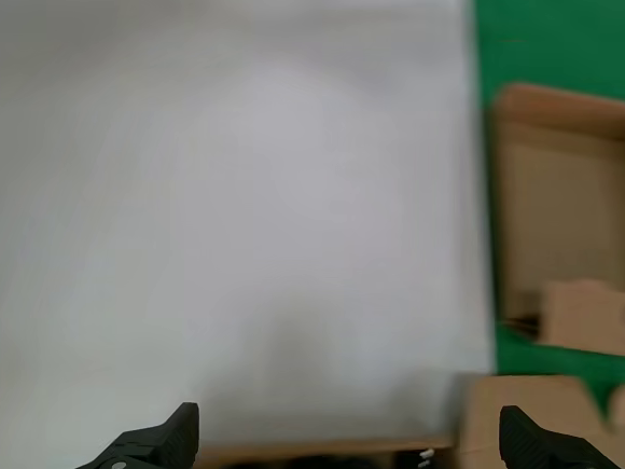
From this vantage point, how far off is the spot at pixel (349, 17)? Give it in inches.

18.9

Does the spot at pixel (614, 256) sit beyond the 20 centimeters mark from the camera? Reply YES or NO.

YES.

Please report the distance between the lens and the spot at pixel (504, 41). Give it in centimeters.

50.9

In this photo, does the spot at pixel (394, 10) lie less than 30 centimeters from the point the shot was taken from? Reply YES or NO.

NO.

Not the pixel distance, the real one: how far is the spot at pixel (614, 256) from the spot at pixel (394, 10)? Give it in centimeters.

36.6

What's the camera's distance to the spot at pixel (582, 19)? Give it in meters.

0.545

